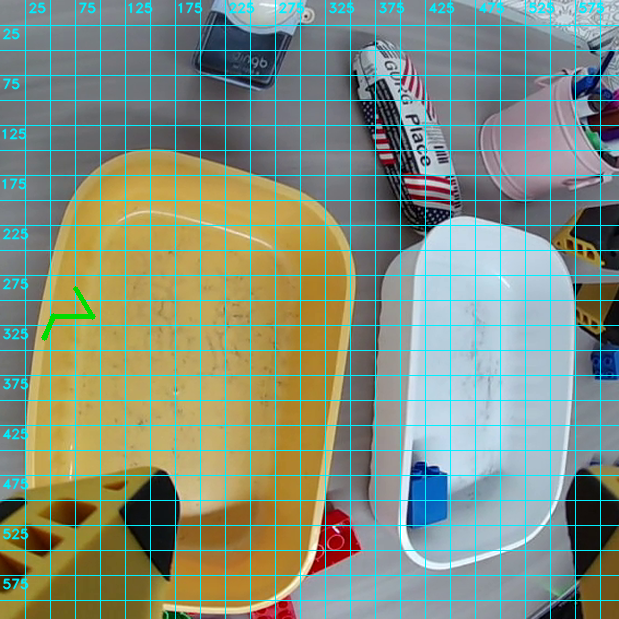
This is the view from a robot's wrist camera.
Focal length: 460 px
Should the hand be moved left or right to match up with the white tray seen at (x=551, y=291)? right
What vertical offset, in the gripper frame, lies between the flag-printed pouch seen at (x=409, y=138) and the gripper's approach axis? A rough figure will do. 0.03 meters up
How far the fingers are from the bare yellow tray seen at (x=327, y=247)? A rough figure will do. around 0.19 meters
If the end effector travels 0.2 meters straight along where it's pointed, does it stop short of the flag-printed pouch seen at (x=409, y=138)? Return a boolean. true
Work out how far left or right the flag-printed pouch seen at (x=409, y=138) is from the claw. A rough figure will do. 0.04 meters to the right
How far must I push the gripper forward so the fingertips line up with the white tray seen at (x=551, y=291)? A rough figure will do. around 0.26 meters
